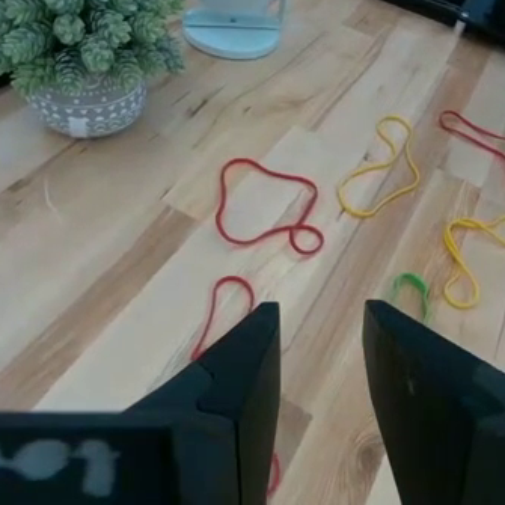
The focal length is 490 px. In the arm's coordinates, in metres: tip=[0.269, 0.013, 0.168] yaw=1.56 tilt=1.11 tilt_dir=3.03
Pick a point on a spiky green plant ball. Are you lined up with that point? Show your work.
Spiky green plant ball: pixel (65, 20)
Spot straight below the gripper: below the image
Offset right in the image ≈ -0.137 m
Offset up in the image ≈ 0.244 m
Image right, in the arm's axes = (cos(yaw), sin(yaw)) = (cos(1.56), sin(1.56)) = (0.011, 1.000)
Image up, in the arm's axes = (-sin(yaw), cos(yaw)) = (-1.000, 0.011)
Move = offset right · image right + offset up · image up = -0.137 · (0.011, 1.000) + 0.244 · (-1.000, 0.011) = (-0.246, -0.134) m
Goal = tip + move = (0.269, 0.013) + (-0.246, -0.134) = (0.023, -0.121) m
Distance to move = √((-0.246)² + (-0.134)²) = 0.280 m
Lined up (within 0.02 m)? 0.280 ≥ 0.02, so no
